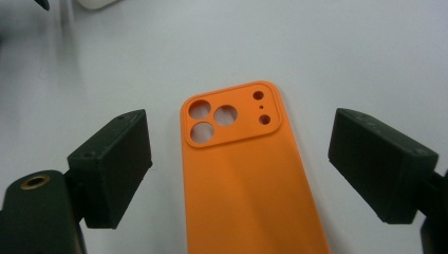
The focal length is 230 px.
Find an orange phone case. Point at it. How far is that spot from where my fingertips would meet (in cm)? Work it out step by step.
Where the fingertips would meet: pixel (241, 140), depth ≈ 11.2 cm
Orange phone case: pixel (250, 210), depth ≈ 13.0 cm
Forward = object depth − fingertip depth = 13.0 − 11.2 = 1.8 cm
Right of the fingertips ≈ 0.7 cm
Down from the fingertips ≈ 4.1 cm
Straight-line distance = √(forward² + right² + down²) = √(1.8² + 0.7² + 4.1²) = 4.5 cm
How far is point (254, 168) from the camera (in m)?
0.141
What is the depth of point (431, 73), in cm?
16.0
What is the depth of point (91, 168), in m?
0.064
